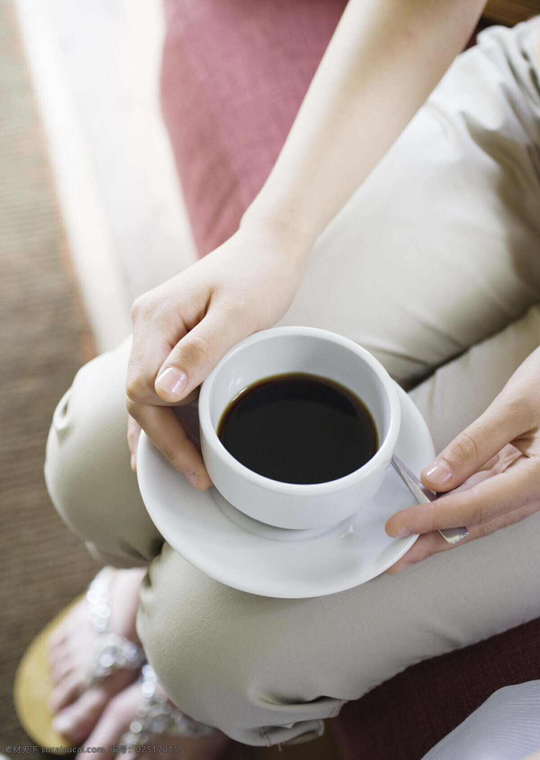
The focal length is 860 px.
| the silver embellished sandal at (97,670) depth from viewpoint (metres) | 0.641 |
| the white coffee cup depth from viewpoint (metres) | 0.442 |
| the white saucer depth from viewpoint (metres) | 0.421 |
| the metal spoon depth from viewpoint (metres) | 0.421 |
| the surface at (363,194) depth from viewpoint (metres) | 0.567 |
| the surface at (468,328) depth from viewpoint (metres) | 0.555 |
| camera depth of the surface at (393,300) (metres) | 0.535 |
